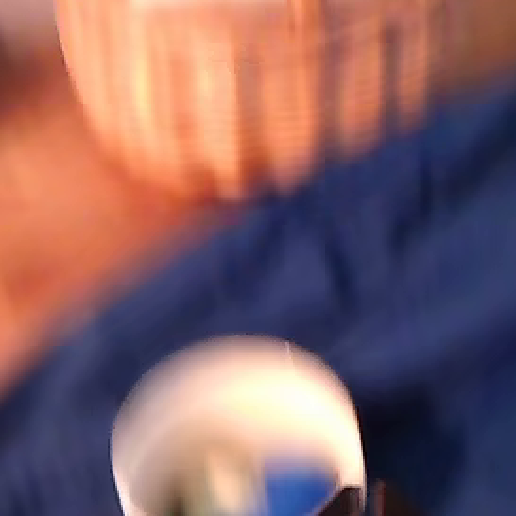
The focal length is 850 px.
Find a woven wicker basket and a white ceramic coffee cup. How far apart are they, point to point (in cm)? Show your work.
Woven wicker basket: at (222, 99), depth ≈ 41.2 cm
White ceramic coffee cup: at (263, 392), depth ≈ 31.1 cm
Difference across the image ≈ 13.6 cm
Depth difference = 41.2 − 31.1 = 10.1 cm
Distance = √(difference across the image² + depth difference²) = √(13.6² + 10.1²) = 16.9 cm
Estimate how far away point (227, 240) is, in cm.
40.2
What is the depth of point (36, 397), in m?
0.35
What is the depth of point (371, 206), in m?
0.43
